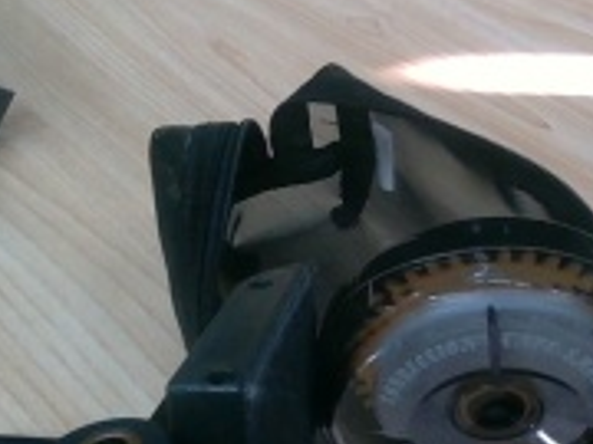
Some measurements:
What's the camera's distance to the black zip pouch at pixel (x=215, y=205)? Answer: Roughly 0.179 m.
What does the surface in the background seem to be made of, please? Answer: It seems to be made of light-coloured wood or a wood-look laminate.
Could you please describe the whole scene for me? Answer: A dark pouch-like item with black edging and a shiny, see-through-looking panel rests on a light wood-grain surface. Dark mechanical parts, including a round toothed piece with a silvery face, fill the lower part of the view. A bright patch of light falls on the surface at the upper right.
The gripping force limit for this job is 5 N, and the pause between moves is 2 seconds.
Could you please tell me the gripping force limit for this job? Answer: It is 5 N.
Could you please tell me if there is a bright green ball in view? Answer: No, there isn't.
